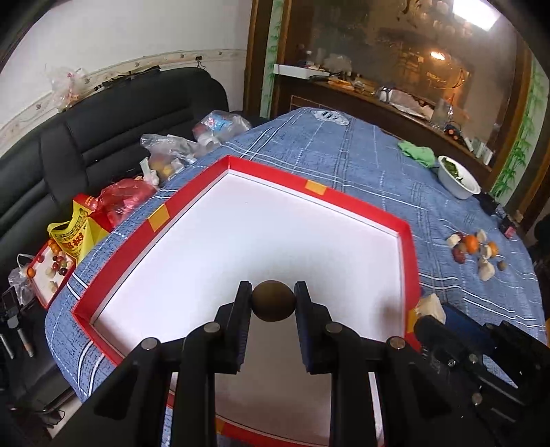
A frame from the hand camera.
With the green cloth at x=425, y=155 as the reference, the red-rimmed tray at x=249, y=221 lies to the left in the picture.
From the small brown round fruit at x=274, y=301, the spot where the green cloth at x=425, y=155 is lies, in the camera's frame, 435mm to the right, 252mm up and 364mm forward.
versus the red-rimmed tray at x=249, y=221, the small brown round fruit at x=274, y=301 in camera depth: closer
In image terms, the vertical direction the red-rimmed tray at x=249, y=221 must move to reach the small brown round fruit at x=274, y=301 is down.
